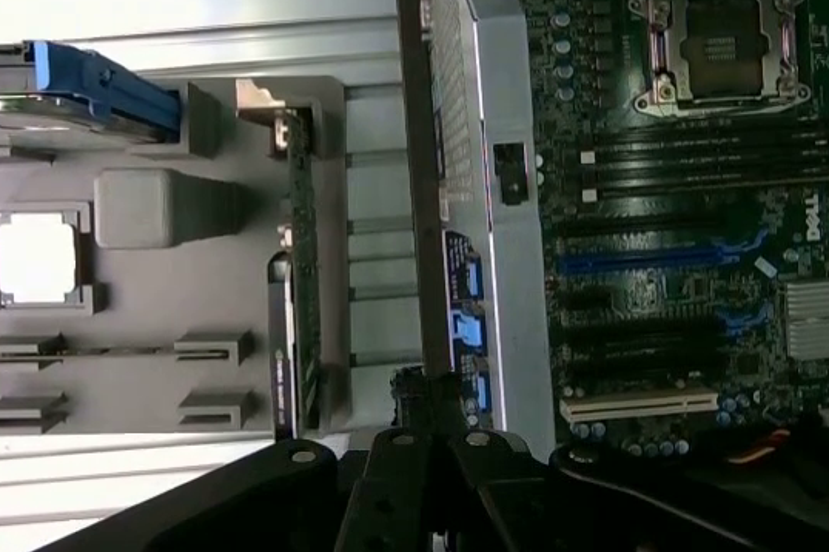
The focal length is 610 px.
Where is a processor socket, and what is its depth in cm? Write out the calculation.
Location: (723, 37)
Edges: (650, 51), (796, 44)
Span in pixels = sqrt((796 - 650)^2 + (51 - 44)^2) = 146 px
True span ≈ 8.5 cm
Distance = focal length * true span / span in pixels = 610 * 8.5 / 146 = 35.5 cm
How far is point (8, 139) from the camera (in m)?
0.291
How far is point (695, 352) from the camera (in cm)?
34.6
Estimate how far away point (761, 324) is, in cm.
34.6
